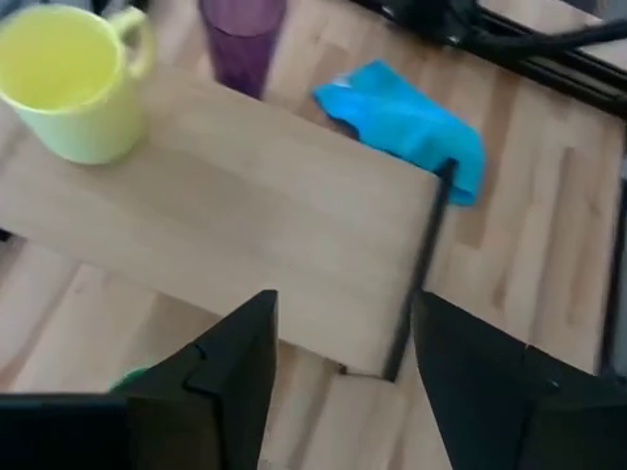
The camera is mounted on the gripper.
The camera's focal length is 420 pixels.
**Report the depth value at the spot at pixel x=311, y=269. Report lengths in cm. Use a full sentence.**
The estimated depth of the spot at pixel x=311, y=269 from the camera is 36.4 cm.

**Verify: the spot at pixel x=593, y=86 has smaller depth from the camera than the spot at pixel x=515, y=406. Yes or no?**
No.

**Distance, the spot at pixel x=593, y=86 to the spot at pixel x=311, y=269 (cm)? Use a full sentence.**
As the crow flies, the spot at pixel x=593, y=86 to the spot at pixel x=311, y=269 is 59.7 cm.

**How much distance lies between the spot at pixel x=480, y=375 and the spot at pixel x=594, y=235, point to point (cm)? Use a full sentence.**
The straight-line distance between the spot at pixel x=480, y=375 and the spot at pixel x=594, y=235 is 64.2 cm.

**Taking 40 cm as the threshold, is the spot at pixel x=594, y=235 beyond it from the camera? Yes or no?**
Yes.

**From this vantage point, how far off is the spot at pixel x=295, y=31 (cm)? Use a full sentence.**
The spot at pixel x=295, y=31 appears at a camera distance of 60.9 cm.

